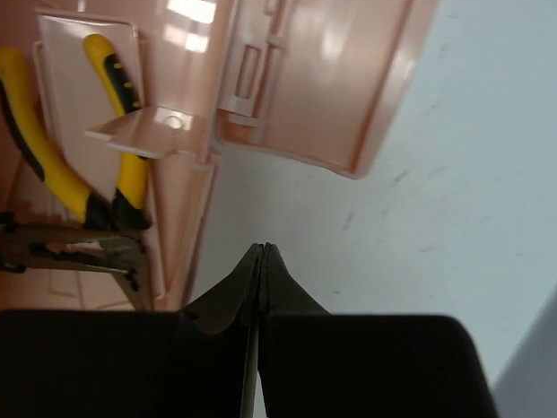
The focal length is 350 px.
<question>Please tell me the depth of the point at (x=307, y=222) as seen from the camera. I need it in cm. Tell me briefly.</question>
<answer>About 23.8 centimeters.</answer>
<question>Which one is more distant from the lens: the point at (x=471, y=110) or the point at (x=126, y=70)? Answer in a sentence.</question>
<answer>The point at (x=471, y=110) is the farther one.</answer>
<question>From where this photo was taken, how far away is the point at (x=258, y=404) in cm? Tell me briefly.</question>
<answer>Maybe 7.3 centimeters.</answer>
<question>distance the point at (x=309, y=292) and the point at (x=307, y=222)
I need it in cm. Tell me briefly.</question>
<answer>roughly 5.6 centimeters</answer>
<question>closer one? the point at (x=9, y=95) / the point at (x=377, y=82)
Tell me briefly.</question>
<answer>The point at (x=9, y=95).</answer>
